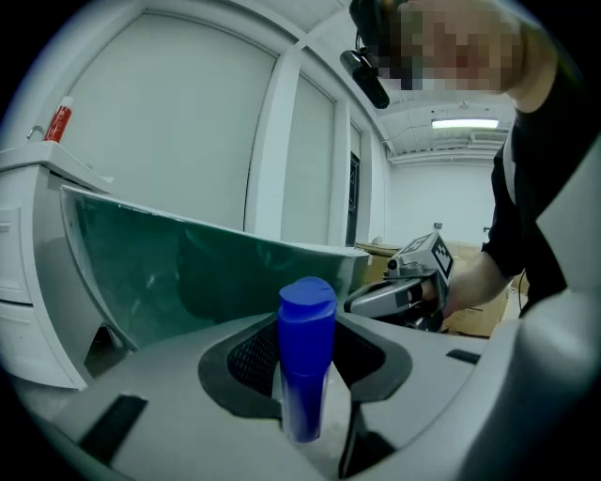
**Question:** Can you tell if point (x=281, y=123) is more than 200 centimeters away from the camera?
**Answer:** No.

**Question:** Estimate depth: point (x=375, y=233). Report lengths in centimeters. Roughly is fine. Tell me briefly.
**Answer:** The depth of point (x=375, y=233) is 227 centimeters.

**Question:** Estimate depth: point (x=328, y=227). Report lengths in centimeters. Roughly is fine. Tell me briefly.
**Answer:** Point (x=328, y=227) lies at roughly 164 centimeters from the camera.

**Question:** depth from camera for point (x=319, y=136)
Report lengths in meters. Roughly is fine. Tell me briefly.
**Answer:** The depth of point (x=319, y=136) is 1.38 meters.

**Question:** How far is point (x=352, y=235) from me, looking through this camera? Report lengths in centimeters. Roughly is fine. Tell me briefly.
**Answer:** Relative to the camera, point (x=352, y=235) sits at a depth of 226 centimeters.

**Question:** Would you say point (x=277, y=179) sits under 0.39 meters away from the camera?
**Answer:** No.

